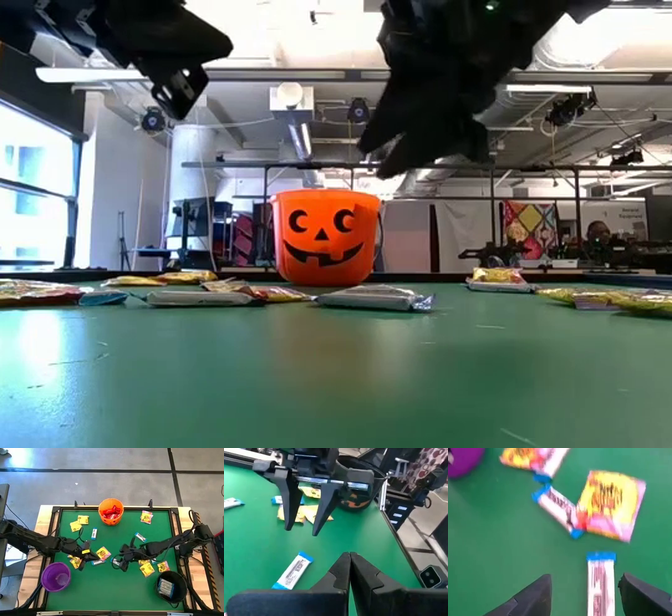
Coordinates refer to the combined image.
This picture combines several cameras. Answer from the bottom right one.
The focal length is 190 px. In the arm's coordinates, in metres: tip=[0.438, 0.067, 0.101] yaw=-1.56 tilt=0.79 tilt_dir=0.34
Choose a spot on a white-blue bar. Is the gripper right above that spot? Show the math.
White-blue bar: pixel (600, 596)
Spot straight below the gripper: (608, 599)
Error right in the image ≈ -0.007 m
Error up in the image ≈ 0.003 m
Image right, in the arm's axes = (cos(yaw), sin(yaw)) = (cos(-1.56), sin(-1.56)) = (0.011, -1.000)
Image up, in the arm's axes = (-sin(yaw), cos(yaw)) = (1.000, 0.011)
Move = error right × image right + error up × image up = -0.007 × (0.011, -1.000) + 0.003 × (1.000, 0.011) = (0.003, 0.007) m
Target = tip + move = (0.438, 0.067) + (0.003, 0.007) = (0.441, 0.074) m
Distance to move = √(0.003² + 0.007²) = 0.008 m
Lined up (within 0.02 m)? 0.008 < 0.02, so yes
